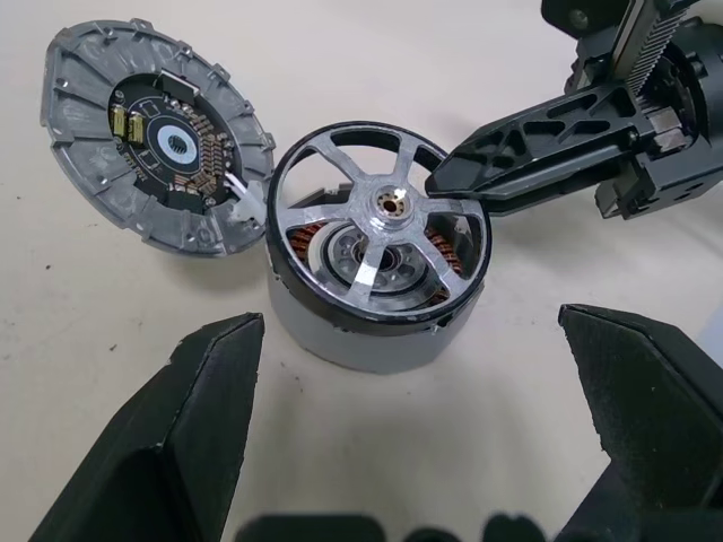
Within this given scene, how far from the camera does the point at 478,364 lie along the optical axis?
0.18m

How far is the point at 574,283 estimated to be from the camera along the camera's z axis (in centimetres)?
22.4

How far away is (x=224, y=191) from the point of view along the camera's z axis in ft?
0.56

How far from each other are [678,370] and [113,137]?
155mm

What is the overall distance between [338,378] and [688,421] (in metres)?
0.12

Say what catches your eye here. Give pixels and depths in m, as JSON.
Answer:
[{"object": "spoked rotor", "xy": [379, 232], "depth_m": 0.145}]

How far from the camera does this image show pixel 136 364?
0.515 ft

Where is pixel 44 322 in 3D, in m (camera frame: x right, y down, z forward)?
(-0.116, 0.017, 0.161)

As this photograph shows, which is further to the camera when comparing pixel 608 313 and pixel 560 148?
pixel 560 148

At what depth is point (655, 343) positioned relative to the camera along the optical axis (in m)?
0.07

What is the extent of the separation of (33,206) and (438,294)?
18.3 centimetres

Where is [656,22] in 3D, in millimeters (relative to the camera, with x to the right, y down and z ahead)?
(82, -71, 123)

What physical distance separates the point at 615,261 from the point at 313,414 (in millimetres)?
186

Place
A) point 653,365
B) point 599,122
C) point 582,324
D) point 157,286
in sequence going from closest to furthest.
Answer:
point 653,365
point 582,324
point 599,122
point 157,286

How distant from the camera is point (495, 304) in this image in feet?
0.68

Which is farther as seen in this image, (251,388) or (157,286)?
(157,286)

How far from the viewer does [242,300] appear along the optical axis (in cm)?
18.3

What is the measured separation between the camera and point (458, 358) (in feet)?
0.60
